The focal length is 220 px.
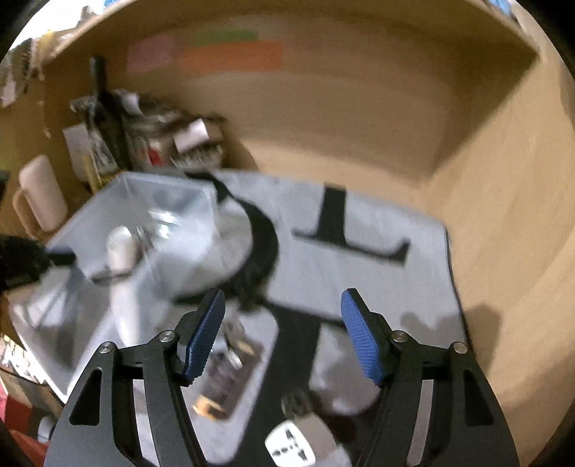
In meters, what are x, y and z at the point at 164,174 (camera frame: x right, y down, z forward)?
(-0.220, -0.121, 0.363)

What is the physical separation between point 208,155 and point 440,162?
43.4 cm

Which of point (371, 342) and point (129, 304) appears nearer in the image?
point (371, 342)

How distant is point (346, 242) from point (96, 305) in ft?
1.104

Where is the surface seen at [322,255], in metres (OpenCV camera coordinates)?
(0.052, 0.020, 0.278)

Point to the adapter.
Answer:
[293,444]

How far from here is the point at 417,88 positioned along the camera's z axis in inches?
10.45

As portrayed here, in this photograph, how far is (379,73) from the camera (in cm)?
27.1

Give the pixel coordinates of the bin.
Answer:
[64,323]

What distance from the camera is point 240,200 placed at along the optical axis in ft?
1.139

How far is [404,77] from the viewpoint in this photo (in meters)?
0.261

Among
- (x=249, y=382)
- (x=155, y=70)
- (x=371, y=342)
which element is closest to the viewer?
(x=371, y=342)

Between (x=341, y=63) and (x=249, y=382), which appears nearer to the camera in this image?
(x=249, y=382)

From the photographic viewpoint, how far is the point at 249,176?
15.57 inches

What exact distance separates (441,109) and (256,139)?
1.208 feet

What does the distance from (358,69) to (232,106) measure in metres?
0.246

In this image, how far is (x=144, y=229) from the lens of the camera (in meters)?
0.275

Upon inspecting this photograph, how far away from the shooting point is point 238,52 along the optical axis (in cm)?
29.4

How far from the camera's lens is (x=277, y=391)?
6.19 inches
